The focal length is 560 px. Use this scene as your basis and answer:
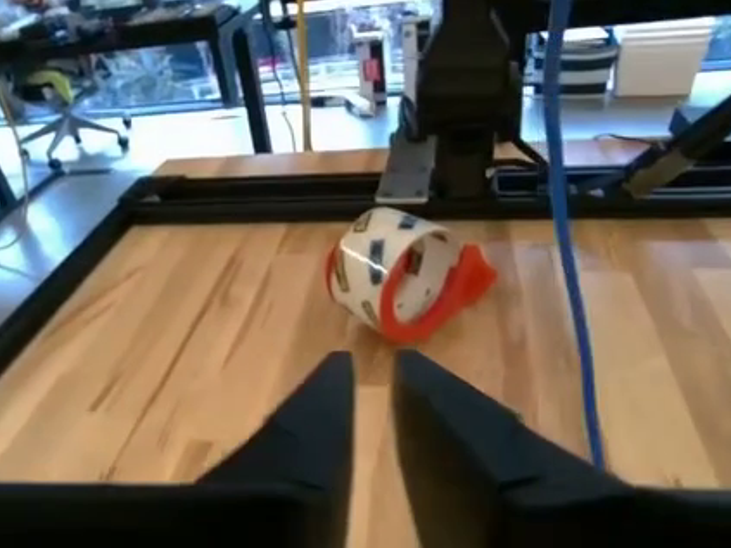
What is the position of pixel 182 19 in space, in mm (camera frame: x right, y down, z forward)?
(-544, -753, 1617)

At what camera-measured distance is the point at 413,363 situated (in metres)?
0.096

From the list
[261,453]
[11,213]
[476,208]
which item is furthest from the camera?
[11,213]

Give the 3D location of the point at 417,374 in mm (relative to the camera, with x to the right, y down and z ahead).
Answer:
(8, 16, 92)

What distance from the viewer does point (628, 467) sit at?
32.1 cm

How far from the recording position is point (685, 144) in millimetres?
493

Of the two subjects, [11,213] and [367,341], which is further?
[11,213]

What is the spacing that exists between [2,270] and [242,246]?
2.083 m

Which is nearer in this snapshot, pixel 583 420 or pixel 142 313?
pixel 583 420

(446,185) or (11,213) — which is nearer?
(446,185)

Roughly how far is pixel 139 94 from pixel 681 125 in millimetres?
3365

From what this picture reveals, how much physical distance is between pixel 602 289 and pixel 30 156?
3307mm

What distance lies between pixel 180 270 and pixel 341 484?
484 mm

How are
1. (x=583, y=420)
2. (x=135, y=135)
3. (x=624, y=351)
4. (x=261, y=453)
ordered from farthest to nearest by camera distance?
(x=135, y=135)
(x=624, y=351)
(x=583, y=420)
(x=261, y=453)

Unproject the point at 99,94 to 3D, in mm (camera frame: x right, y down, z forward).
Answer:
(-1600, -1081, 3222)

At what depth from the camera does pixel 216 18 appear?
1.617m

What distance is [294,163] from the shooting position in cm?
68.7

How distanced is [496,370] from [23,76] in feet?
10.050

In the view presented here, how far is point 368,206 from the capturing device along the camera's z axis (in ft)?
1.847

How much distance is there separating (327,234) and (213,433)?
9.87 inches

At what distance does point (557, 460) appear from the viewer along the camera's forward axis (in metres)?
0.065

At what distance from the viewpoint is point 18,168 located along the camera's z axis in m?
2.757

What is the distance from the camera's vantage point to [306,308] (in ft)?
1.508
